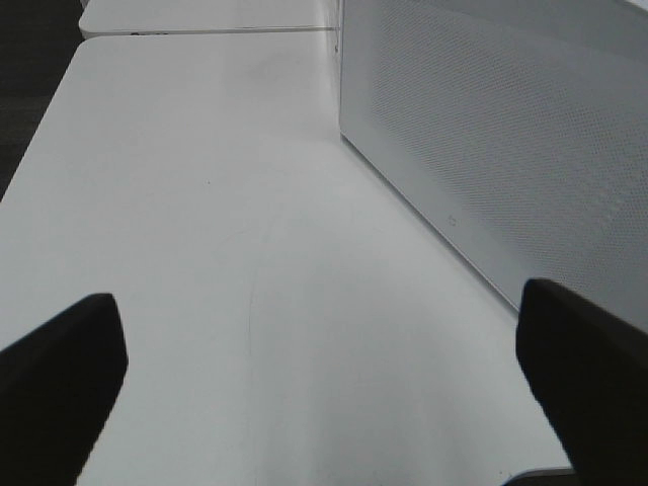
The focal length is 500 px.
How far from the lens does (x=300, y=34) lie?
2.184 ft

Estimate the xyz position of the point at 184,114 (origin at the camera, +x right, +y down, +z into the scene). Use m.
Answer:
(-0.152, -0.117, 0.554)

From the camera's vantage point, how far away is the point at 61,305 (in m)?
0.390

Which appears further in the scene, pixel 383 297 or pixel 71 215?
pixel 71 215

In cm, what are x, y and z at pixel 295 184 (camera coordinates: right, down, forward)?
(-2.6, -3.5, 47.7)

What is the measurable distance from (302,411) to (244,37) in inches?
19.82

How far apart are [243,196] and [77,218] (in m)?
0.149

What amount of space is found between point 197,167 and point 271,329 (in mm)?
202

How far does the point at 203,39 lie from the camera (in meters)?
0.662

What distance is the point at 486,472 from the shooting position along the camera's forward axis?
30.5 cm

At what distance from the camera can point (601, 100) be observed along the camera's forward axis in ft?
0.830

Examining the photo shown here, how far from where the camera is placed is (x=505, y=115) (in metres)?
0.314

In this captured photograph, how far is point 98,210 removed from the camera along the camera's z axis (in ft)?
1.511

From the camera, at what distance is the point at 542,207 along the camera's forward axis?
1.031ft

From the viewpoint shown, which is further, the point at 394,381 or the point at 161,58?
the point at 161,58

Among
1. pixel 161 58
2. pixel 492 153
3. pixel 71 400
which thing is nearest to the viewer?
pixel 71 400

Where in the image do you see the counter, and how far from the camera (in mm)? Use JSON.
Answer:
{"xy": [203, 203], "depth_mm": 463}

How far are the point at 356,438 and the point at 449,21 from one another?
275 millimetres
